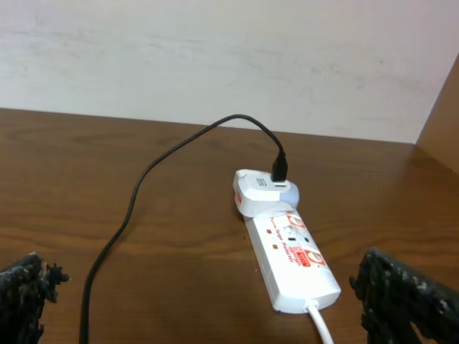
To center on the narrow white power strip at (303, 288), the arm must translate right.
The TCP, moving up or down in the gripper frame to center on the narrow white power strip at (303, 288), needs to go 0.139 meters down.
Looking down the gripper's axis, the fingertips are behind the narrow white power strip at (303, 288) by 0.137 meters.
